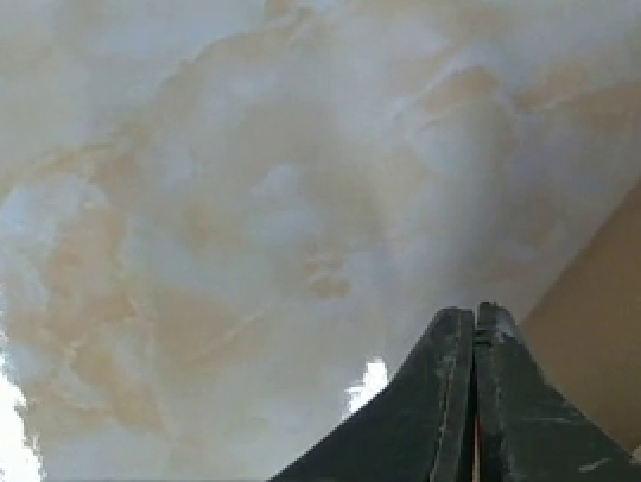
> How far back from the lens is the surface at x=17, y=245?
0.179 m or so.
> What is the distance between the camera and the surface at x=497, y=13?
Approximately 0.168 m.
> depth from camera for the surface at x=471, y=105
Close to 0.172 m.
> Depth to the surface at x=200, y=338, please.
About 0.184 m.
> Compute the depth of the surface at x=423, y=241 in camera coordinates.
0.179 m, roughly.
> What's the distance from my viewpoint to the surface at x=438, y=226?
Around 0.178 m.
> depth from camera for the surface at x=630, y=148
I'd estimate 0.174 m.
> Work out how far the surface at x=17, y=245 is from the surface at x=438, y=226.
Roughly 0.077 m in a straight line.
